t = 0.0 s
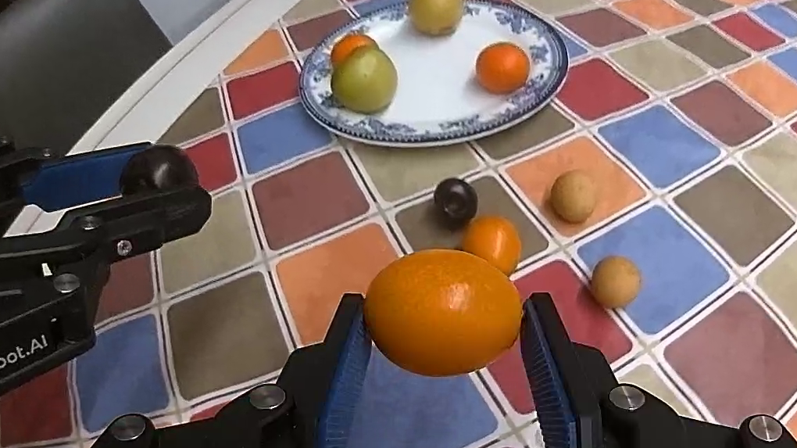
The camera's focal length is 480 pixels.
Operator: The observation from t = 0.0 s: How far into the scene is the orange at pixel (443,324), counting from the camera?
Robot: 10 centimeters
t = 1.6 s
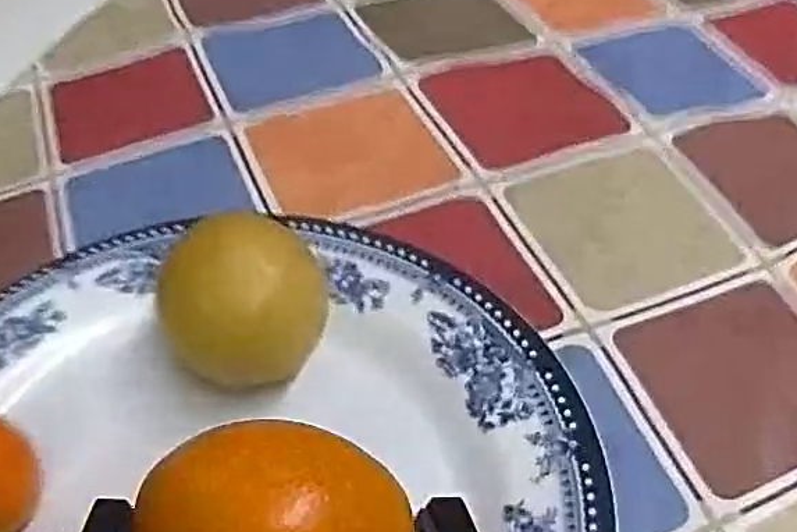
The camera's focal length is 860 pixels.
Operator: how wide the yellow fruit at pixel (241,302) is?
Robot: 5 centimeters
